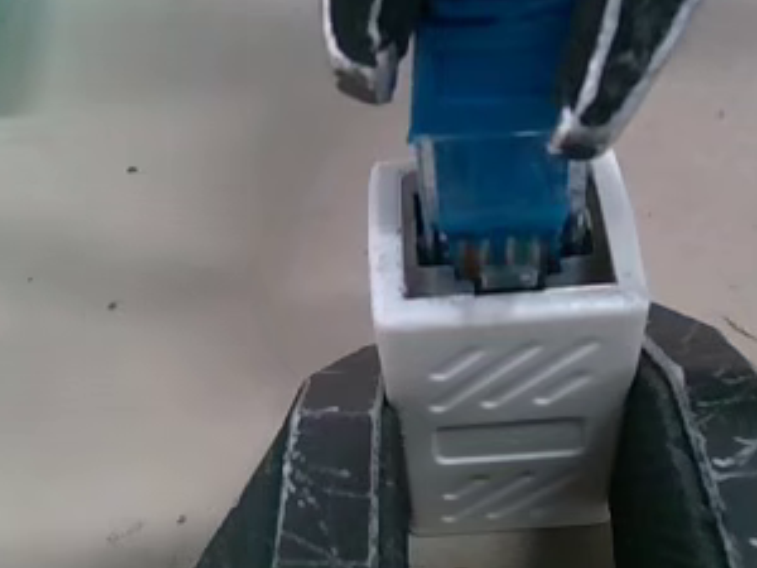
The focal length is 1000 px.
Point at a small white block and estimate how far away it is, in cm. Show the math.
Position in the image: (505, 382)
Edge pixels: (379, 350), (641, 338)
Size in pixels = sqrt((641 - 379)**2 + (350 - 338)**2) = 262 px
Physical size ~ 2.0 cm
Depth = focal length * physical size / size in pixels = 1000 * 2.0 / 262 = 7.6 cm
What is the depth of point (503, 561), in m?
0.092
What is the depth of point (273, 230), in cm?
11.8
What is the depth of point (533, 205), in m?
0.073
